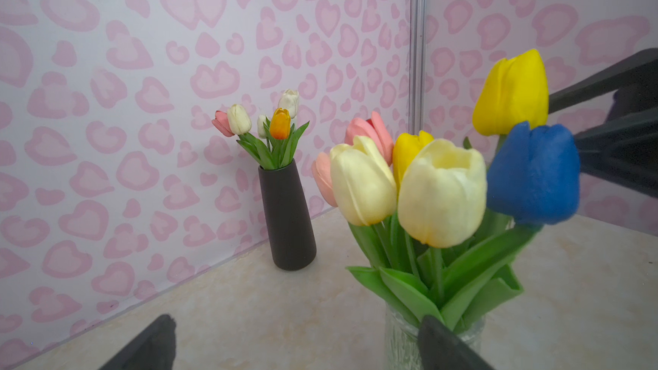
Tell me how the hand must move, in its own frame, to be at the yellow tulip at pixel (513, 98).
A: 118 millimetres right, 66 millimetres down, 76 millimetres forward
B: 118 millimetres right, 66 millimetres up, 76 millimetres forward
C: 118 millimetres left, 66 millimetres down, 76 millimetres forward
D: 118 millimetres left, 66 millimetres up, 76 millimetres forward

B: 118 millimetres right, 66 millimetres up, 76 millimetres forward

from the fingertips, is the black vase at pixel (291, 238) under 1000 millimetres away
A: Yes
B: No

A: Yes

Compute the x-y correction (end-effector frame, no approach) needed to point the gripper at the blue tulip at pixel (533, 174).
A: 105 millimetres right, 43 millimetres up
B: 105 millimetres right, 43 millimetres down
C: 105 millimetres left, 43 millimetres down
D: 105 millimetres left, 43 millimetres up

A: 105 millimetres right, 43 millimetres up

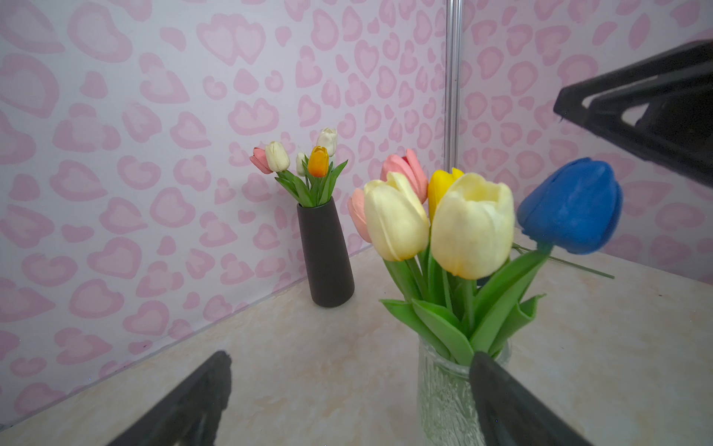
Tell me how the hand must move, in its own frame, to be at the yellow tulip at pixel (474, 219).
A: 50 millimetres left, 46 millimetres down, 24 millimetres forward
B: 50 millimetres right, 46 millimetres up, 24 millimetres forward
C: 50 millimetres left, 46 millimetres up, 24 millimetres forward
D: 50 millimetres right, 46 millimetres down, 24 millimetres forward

B: 50 millimetres right, 46 millimetres up, 24 millimetres forward

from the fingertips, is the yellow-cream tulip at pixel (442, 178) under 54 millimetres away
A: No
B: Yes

A: No

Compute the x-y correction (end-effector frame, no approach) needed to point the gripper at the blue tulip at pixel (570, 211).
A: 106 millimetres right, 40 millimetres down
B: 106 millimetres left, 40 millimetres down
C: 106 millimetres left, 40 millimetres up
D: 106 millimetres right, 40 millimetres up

D: 106 millimetres right, 40 millimetres up

